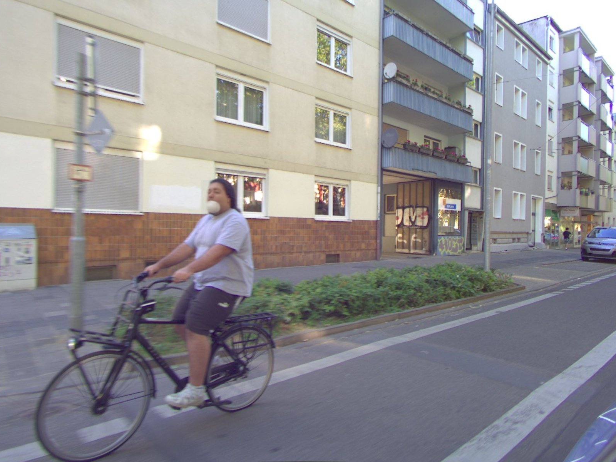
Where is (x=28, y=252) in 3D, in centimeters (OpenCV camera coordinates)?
(-587, 44, 797)

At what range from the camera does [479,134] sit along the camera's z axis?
22.8 m

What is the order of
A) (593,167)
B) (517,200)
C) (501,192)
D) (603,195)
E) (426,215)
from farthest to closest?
(603,195) > (593,167) > (517,200) > (501,192) > (426,215)

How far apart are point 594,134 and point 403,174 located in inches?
1005

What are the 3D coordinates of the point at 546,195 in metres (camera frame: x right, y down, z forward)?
(18.28, -2.62, 29.47)

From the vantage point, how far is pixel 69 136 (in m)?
8.58

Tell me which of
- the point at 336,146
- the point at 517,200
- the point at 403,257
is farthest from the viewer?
the point at 517,200

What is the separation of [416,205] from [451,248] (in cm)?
288

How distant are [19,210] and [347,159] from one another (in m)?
10.5

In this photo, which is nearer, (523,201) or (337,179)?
(337,179)

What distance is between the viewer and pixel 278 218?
12711 mm

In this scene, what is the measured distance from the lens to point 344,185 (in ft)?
49.5

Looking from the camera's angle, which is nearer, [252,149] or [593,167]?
[252,149]

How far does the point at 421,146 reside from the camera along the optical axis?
1718cm

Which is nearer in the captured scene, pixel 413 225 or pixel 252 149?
pixel 252 149

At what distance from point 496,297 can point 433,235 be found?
10.4 meters

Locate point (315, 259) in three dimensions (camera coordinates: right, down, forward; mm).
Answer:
(297, 1001, 13930)

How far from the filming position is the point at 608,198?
37409mm

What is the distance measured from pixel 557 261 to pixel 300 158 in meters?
13.6

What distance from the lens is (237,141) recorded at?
11665mm

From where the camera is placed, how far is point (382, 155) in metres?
16.3

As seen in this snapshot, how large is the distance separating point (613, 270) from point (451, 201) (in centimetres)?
736

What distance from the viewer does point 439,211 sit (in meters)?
19.5
